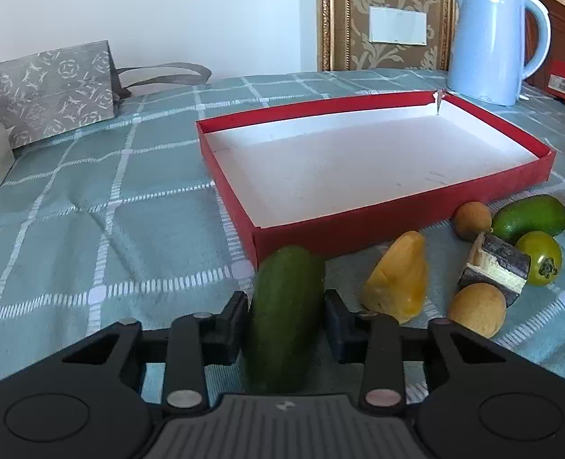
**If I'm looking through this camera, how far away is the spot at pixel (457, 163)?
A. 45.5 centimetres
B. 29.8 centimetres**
B.

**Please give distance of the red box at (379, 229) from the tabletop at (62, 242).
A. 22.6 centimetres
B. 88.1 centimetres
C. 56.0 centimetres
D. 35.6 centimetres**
A.

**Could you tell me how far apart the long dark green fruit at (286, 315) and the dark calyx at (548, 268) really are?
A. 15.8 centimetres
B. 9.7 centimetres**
A.

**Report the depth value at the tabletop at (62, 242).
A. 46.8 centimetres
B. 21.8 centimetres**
B.

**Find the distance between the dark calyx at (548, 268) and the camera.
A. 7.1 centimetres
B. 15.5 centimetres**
B.

